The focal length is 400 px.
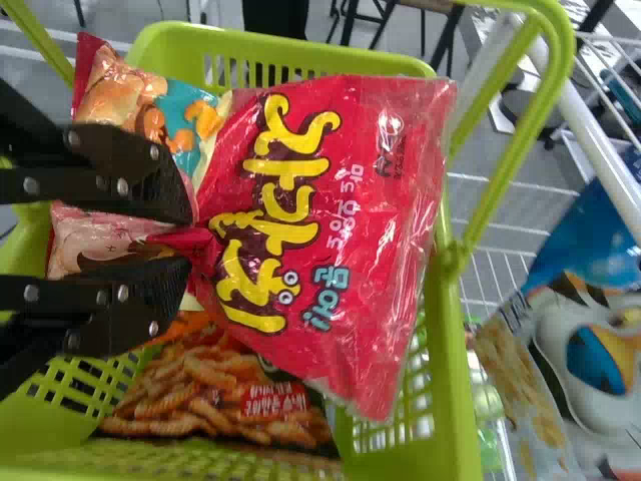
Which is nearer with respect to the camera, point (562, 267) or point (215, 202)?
point (215, 202)

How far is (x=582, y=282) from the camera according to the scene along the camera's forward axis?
346mm

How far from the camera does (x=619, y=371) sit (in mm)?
304

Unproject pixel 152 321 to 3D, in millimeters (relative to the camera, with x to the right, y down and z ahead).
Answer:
(-63, 31, 145)

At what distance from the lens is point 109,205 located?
0.426 ft

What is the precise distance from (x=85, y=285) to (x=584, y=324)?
0.370 m

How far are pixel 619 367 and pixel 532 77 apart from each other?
239.7 centimetres

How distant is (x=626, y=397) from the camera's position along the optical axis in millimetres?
297

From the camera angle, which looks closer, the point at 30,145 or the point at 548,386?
the point at 30,145

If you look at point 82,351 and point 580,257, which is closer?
point 82,351

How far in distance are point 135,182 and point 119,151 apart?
0.040ft

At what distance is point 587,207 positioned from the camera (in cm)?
35.4

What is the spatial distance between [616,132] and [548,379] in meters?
2.311

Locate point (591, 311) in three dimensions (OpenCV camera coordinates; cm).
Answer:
(22.8, 6.3, 33.4)

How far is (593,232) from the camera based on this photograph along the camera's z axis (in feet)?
1.131

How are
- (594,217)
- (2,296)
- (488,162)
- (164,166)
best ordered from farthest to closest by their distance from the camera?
(488,162) → (594,217) → (164,166) → (2,296)

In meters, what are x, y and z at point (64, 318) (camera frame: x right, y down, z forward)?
(-0.076, 0.023, 0.114)

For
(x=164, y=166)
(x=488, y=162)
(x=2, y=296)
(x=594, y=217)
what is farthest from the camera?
(x=488, y=162)

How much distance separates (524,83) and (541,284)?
2.216 meters

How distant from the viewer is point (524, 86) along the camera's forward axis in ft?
7.124

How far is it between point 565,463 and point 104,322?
380 millimetres

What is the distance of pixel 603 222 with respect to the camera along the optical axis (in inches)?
13.19

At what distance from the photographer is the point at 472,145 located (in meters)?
1.838
